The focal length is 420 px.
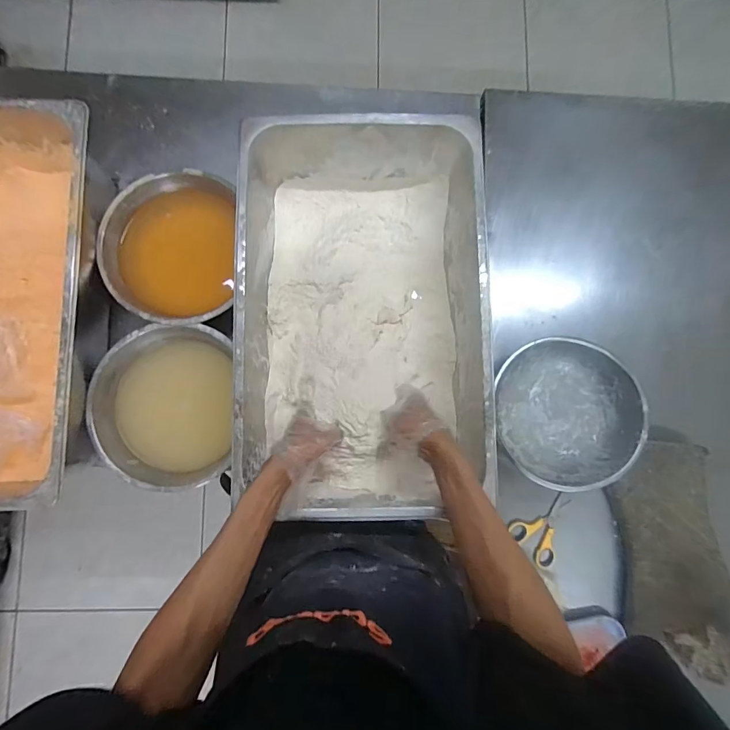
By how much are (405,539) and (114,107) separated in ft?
2.86

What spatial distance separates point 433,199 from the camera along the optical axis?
69.0cm

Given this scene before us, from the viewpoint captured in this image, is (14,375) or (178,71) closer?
(14,375)

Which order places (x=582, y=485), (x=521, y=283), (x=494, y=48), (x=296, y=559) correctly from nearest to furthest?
(x=296, y=559)
(x=582, y=485)
(x=521, y=283)
(x=494, y=48)

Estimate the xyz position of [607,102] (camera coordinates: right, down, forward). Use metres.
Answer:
(0.426, -0.463, 0.736)

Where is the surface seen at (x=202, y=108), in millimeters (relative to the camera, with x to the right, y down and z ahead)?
(-277, -439, 715)

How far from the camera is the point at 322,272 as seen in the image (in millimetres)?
650

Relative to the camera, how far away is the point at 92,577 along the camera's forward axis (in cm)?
146.2

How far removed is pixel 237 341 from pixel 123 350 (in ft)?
0.64

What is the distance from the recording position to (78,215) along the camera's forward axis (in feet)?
1.82

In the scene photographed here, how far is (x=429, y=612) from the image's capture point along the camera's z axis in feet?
1.33

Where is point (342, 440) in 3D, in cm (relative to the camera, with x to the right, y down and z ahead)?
(-3.0, 10.1, 56.1)

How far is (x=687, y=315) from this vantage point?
0.72 metres

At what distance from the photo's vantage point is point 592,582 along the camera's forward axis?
675 millimetres

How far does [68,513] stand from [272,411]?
1.25 metres

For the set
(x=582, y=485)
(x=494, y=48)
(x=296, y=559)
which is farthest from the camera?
(x=494, y=48)

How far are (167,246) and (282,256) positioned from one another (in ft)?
0.58

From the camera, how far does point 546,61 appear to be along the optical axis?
2035 millimetres

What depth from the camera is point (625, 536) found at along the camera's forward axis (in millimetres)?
649

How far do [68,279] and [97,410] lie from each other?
181 millimetres

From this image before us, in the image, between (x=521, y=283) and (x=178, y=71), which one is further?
(x=178, y=71)

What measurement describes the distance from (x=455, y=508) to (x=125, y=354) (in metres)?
0.49
